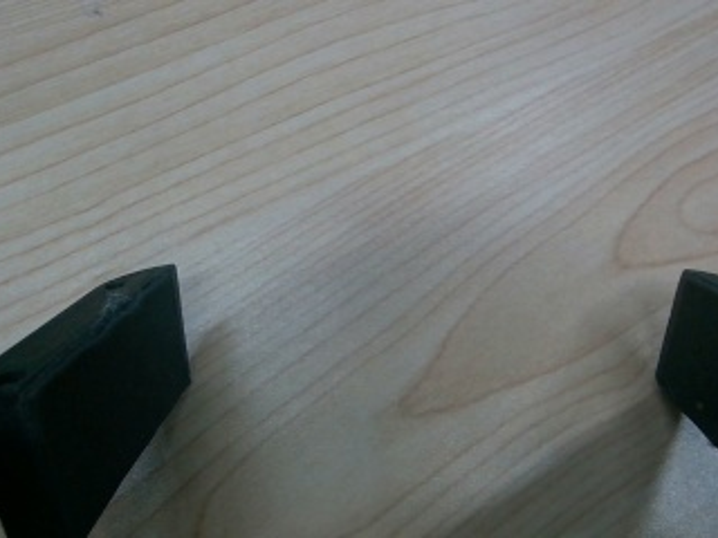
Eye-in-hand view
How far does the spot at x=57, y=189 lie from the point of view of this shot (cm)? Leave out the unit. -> 11.9
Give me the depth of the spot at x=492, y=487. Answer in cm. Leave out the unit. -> 8.7
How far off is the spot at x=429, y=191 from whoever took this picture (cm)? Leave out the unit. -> 11.5
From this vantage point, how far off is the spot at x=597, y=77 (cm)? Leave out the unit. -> 12.9
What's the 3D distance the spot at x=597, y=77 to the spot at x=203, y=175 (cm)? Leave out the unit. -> 10.7
